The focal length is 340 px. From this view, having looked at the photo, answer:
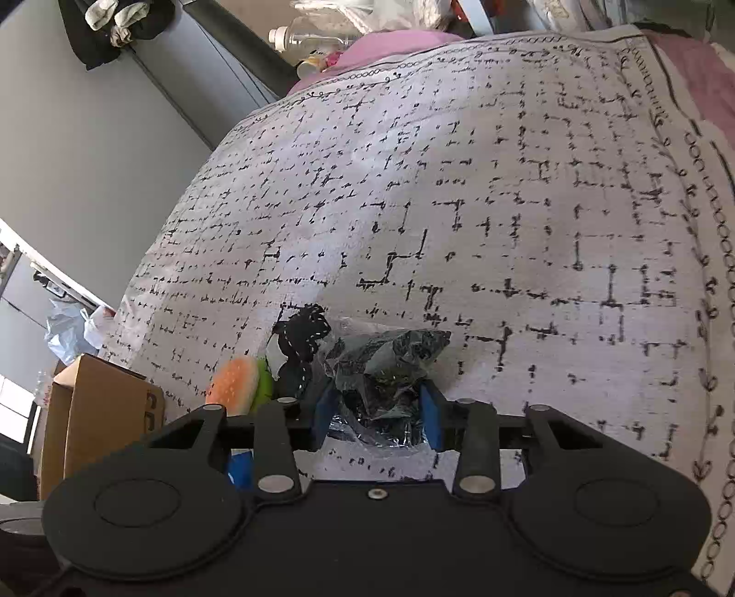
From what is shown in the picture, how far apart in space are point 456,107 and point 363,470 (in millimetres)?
323

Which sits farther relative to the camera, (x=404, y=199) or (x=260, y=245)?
(x=260, y=245)

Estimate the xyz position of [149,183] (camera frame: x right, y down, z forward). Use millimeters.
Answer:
(-1031, -540, 1229)

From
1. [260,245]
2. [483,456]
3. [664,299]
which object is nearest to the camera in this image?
[483,456]

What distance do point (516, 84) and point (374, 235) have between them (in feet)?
0.74

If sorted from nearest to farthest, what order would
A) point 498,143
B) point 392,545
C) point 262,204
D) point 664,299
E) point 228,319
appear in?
point 392,545, point 664,299, point 498,143, point 228,319, point 262,204

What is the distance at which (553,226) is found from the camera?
0.19m

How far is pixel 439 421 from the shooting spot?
0.301 ft

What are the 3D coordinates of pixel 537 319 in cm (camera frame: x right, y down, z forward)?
(8.5, 0.9, 16.8)

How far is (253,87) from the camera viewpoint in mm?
1115

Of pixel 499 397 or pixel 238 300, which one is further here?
pixel 238 300

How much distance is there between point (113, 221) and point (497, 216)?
4.989 ft

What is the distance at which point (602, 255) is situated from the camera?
0.17 m

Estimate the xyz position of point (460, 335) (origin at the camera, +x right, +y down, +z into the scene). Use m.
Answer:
(0.045, 0.018, 0.181)

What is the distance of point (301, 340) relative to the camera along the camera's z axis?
0.19 metres

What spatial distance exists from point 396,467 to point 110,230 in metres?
1.52

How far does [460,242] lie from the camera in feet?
0.69

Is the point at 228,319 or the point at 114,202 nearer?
the point at 228,319

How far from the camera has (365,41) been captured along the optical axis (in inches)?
21.14

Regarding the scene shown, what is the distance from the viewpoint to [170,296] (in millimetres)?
376

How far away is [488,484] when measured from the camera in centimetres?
5.6

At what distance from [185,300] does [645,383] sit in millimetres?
418

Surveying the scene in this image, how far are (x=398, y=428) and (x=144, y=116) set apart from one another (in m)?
1.72
